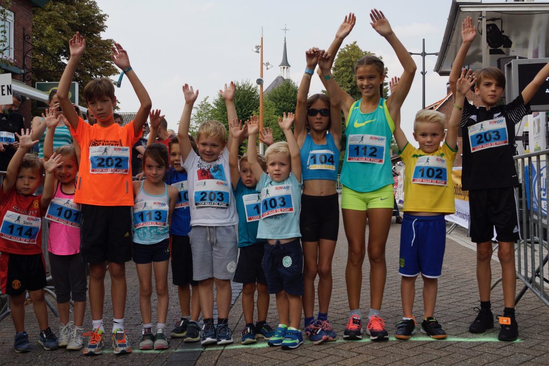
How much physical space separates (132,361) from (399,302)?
2934 mm

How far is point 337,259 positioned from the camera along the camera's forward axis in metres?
9.67

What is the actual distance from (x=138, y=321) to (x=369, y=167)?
270 cm

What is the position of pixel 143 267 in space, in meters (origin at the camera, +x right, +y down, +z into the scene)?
(-1.08, 0.70, 4.66)

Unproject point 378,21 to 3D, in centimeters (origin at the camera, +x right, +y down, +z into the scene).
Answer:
(88, -136, 477)

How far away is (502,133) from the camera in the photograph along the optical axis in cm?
473

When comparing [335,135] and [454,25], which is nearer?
[335,135]

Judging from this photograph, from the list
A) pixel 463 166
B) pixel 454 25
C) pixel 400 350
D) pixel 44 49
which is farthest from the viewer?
pixel 44 49

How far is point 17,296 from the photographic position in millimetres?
4613

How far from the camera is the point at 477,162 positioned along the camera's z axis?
15.7ft

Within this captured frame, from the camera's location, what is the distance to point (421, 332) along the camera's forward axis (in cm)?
464

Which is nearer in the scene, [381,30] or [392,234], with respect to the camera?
[381,30]

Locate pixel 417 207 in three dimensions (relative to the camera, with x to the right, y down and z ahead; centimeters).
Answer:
(119, 20, 470)

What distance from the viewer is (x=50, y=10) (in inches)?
1203

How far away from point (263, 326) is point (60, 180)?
2.12m

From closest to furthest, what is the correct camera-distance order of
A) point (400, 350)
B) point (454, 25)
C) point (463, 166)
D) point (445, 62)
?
point (400, 350)
point (463, 166)
point (454, 25)
point (445, 62)

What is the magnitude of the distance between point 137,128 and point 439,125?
2.55m

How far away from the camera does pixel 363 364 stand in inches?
150

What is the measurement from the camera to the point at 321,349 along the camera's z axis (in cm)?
427

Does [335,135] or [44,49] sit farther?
[44,49]

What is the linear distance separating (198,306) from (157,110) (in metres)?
1.74

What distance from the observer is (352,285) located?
468cm

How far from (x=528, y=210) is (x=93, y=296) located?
396cm
